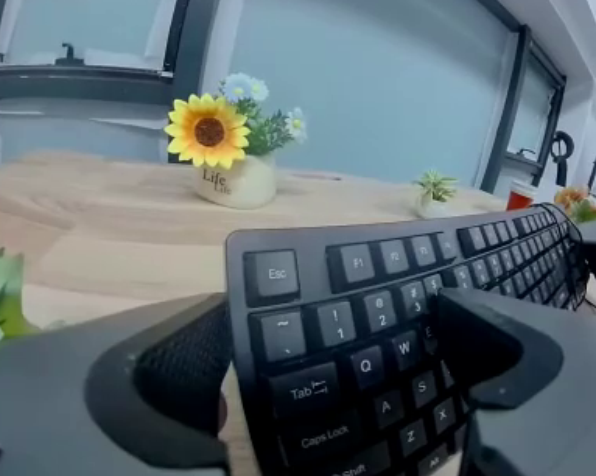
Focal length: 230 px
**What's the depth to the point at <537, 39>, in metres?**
~0.641 metres

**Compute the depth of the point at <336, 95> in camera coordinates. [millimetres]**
~769 millimetres

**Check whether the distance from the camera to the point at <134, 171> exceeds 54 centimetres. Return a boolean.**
false

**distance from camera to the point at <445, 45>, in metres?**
~0.702 metres

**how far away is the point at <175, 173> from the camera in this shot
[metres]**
~0.414 metres

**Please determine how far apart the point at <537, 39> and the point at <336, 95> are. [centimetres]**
~152.1 centimetres

